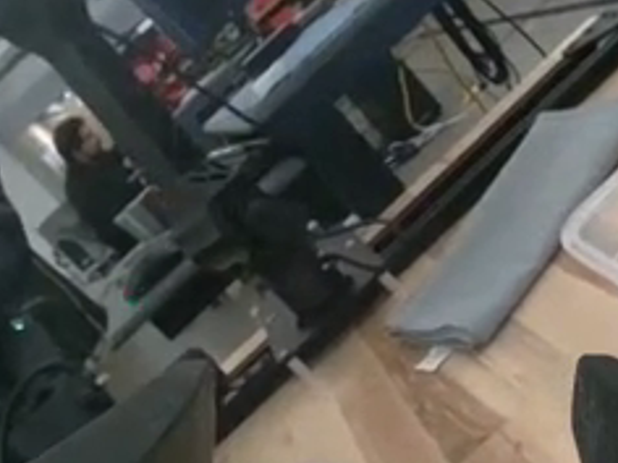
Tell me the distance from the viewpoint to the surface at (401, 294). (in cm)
71.1 cm
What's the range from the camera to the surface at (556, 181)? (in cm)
61.7 cm
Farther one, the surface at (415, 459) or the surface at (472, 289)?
the surface at (472, 289)
